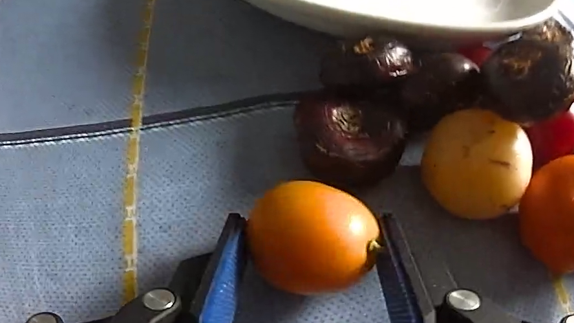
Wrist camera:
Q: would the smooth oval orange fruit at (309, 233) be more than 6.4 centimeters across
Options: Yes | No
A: No
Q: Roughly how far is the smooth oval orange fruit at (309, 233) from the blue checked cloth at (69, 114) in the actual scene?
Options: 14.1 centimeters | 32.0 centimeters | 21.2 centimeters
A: 14.1 centimeters
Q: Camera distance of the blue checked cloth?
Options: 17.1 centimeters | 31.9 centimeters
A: 17.1 centimeters
